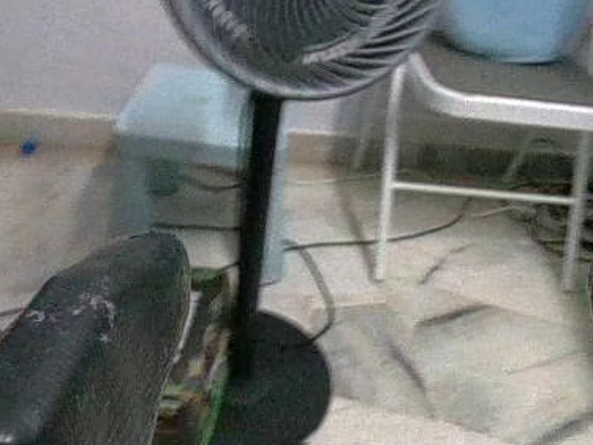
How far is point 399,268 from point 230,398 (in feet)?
1.49

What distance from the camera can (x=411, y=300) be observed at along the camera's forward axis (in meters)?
1.19

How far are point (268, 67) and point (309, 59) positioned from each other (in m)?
0.04

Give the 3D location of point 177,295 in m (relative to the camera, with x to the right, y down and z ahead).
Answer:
(-0.018, 0.011, 0.098)

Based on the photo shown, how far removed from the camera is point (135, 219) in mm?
1133

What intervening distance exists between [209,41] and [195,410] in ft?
1.62

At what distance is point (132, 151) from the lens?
3.470 feet

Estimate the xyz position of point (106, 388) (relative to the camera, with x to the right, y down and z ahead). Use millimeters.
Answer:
(-20, 17, 69)

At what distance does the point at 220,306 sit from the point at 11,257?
0.46 meters

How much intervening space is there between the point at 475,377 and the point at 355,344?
8.27 inches

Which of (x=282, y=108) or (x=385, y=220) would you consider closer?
(x=282, y=108)

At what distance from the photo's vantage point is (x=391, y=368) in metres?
1.06

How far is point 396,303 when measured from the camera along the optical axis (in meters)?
1.18

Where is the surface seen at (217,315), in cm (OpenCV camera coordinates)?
(-10.9, 13.1, 90.7)

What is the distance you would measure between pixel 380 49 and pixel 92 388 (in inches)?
21.99

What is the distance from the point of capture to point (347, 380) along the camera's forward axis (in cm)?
103.1

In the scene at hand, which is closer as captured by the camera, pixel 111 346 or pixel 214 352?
pixel 111 346

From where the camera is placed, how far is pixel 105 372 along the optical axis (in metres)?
0.07

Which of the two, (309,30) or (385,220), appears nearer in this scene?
(309,30)

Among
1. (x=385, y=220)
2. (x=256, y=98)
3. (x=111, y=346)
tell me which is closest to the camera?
(x=111, y=346)

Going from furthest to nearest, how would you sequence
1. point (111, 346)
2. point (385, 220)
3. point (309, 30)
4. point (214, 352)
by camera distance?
point (385, 220) > point (214, 352) > point (309, 30) > point (111, 346)

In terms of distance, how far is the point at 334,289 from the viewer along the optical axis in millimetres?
1193

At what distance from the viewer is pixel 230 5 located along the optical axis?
0.55 m
